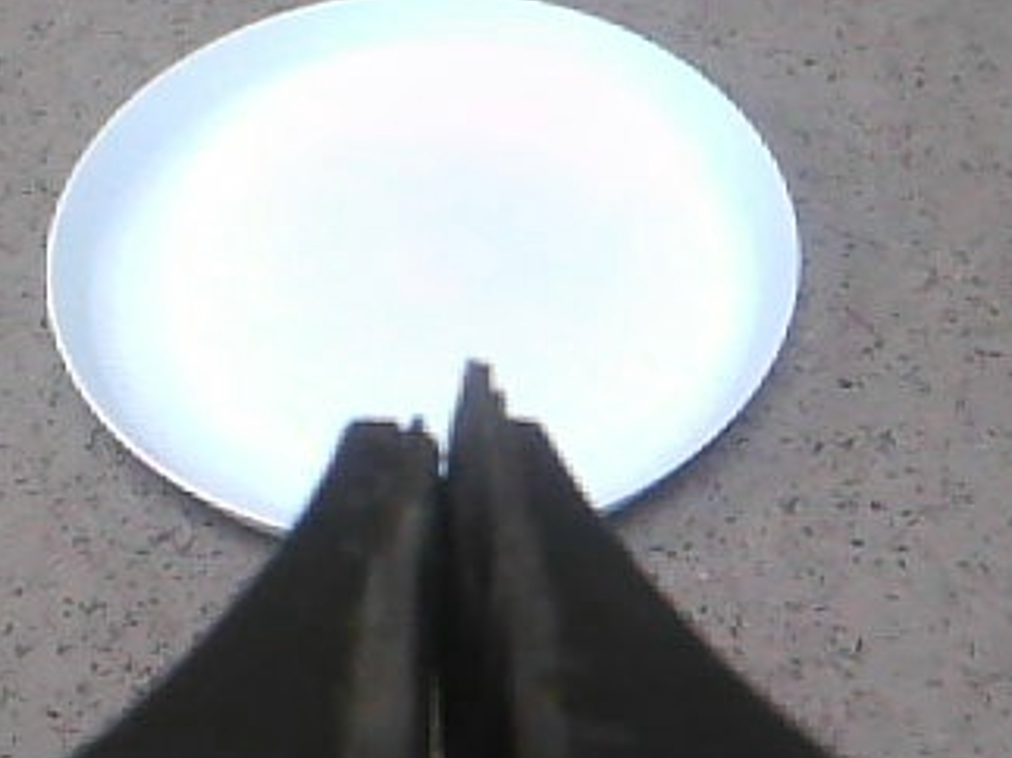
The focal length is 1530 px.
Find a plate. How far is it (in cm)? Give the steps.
Position in the image: (368, 195)
Edges: (49, 279), (793, 229)
Span in the image = sqrt((793 - 49)^2 + (279 - 229)^2) = 746 px
True span ≈ 18.4 cm
Depth = focal length * true span / span in the image = 1530 * 18.4 / 746 = 37.7 cm
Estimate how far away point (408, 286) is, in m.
0.396
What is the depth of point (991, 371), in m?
0.370
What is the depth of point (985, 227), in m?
0.403
